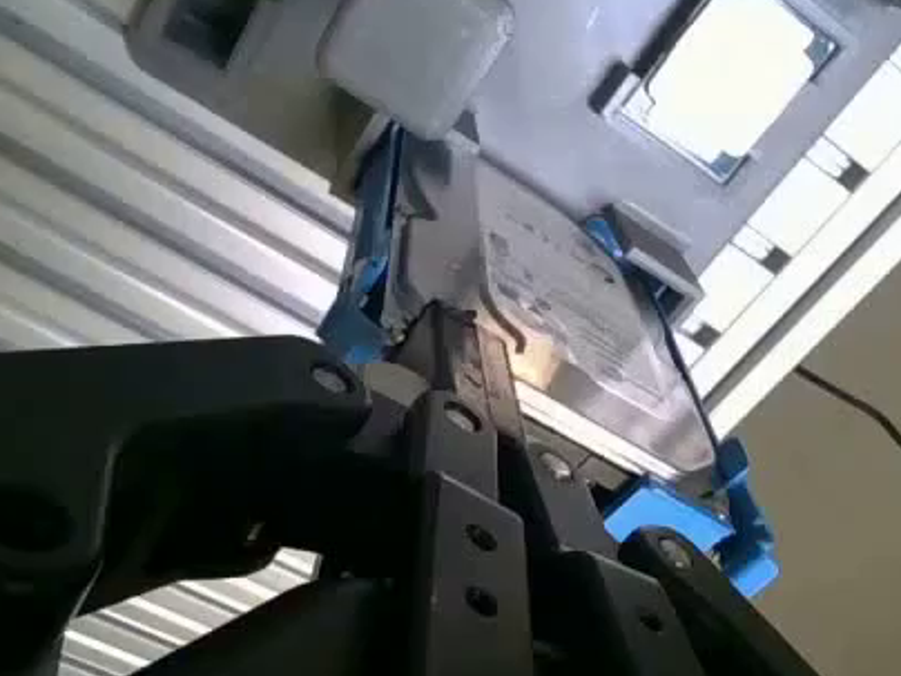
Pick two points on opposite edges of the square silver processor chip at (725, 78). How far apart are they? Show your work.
Real size: about 4.5 cm
Opposite edges: (677, 39), (775, 120)
Apparent size = sqrt((775 - 677)^2 + (120 - 39)^2) = 127 px
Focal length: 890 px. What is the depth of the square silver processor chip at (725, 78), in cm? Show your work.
Distance from the camera = focal length * real size / apparent size = 890 * 4.5 / 127 = 31.5 cm
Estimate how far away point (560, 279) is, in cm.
26.5
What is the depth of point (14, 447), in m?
0.077
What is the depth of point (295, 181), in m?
0.345
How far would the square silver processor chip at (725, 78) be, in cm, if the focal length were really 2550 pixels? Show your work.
Distance from the camera = focal length * real size / apparent size = 2550 * 4.5 / 127 = 90.4 cm
